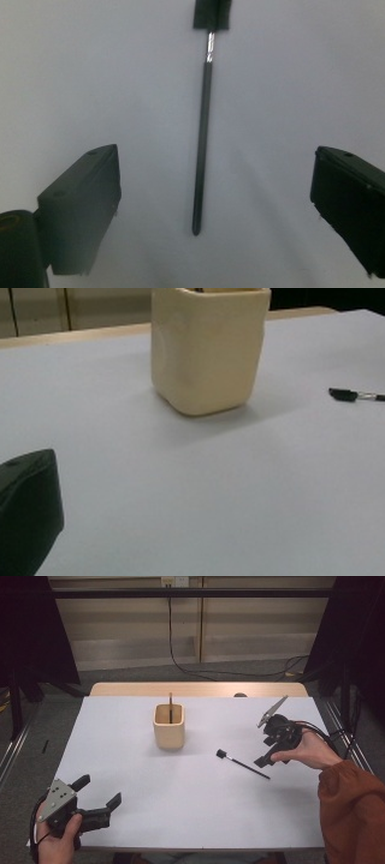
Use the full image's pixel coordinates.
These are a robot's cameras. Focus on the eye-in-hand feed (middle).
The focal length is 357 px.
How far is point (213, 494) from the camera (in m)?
0.25
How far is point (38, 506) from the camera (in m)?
0.08
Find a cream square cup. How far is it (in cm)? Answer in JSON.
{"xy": [209, 340], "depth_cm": 27.7}
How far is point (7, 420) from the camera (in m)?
0.30
